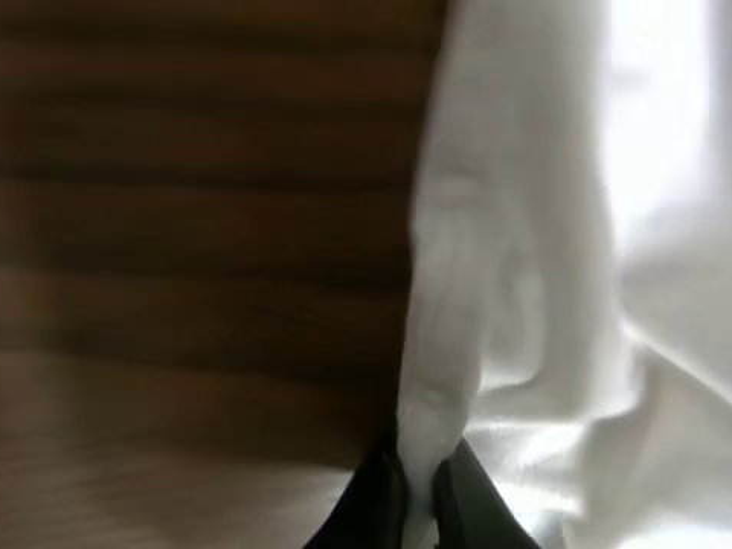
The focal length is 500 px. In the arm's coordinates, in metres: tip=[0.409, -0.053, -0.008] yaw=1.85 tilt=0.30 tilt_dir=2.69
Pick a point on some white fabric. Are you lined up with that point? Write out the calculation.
White fabric: at (654, 330)
Where the gripper would land: (411, 441)
Offset right in the image ≈ 0.053 m
Offset up in the image ≈ 0.019 m
Image right, in the arm's axes = (cos(yaw), sin(yaw)) = (cos(1.85), sin(1.85)) = (-0.276, 0.961)
Image up, in the arm's axes = (-sin(yaw), cos(yaw)) = (-0.961, -0.276)
Move = offset right · image right + offset up · image up = 0.053 · (-0.276, 0.961) + 0.019 · (-0.961, -0.276) = (-0.033, 0.046) m
Goal = tip + move = (0.409, -0.053) + (-0.033, 0.046) = (0.376, -0.007) m
Distance to move = √((-0.033)² + 0.046²) = 0.057 m
Lined up (within 0.02 m)? 0.057 ≥ 0.02, so no
